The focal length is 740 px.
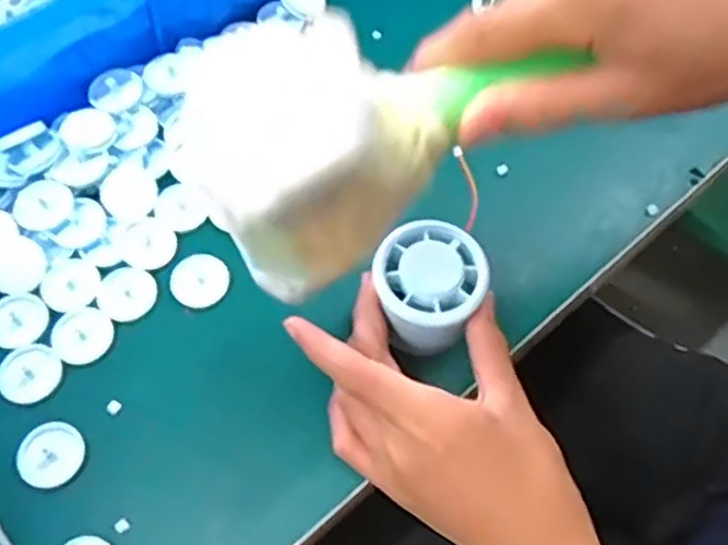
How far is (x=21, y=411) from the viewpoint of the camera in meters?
0.382

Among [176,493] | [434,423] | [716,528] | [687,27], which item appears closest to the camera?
[687,27]

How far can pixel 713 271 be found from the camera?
1.235m

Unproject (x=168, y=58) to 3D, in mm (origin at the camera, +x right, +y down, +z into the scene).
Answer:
(-120, -131, 457)

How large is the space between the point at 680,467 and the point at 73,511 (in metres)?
0.403

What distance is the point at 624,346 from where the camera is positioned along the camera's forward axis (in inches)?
24.13

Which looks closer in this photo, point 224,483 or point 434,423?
point 434,423

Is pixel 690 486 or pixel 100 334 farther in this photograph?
pixel 690 486

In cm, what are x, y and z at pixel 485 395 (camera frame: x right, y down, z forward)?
(5.8, 5.9, 35.4)

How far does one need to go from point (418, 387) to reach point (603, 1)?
0.179 m

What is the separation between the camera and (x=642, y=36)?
0.799ft

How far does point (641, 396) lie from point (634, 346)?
5.2 centimetres

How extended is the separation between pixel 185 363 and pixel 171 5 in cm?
23.7

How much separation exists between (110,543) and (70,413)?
70 millimetres

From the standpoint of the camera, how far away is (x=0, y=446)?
14.72 inches

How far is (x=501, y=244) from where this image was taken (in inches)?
17.07

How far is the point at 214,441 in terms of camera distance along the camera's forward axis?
38.6cm

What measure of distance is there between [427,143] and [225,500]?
21.4 centimetres

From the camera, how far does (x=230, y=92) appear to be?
1.524 feet

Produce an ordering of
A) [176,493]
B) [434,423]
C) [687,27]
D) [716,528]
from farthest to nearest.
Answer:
[716,528] → [176,493] → [434,423] → [687,27]

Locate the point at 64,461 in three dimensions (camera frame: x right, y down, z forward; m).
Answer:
(-0.148, 0.094, 0.371)

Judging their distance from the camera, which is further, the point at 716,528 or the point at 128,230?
the point at 716,528

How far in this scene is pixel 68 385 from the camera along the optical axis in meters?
0.390
